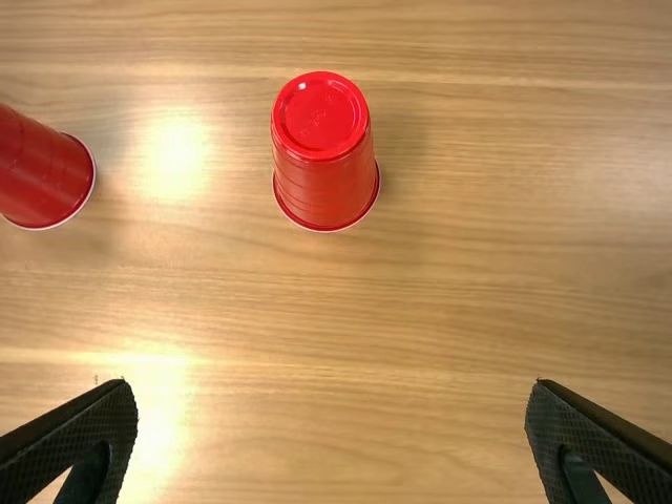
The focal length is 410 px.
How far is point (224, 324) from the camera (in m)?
0.342
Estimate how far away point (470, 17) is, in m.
0.393
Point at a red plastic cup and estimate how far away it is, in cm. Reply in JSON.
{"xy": [326, 173], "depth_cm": 26.6}
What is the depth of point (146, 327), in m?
0.344
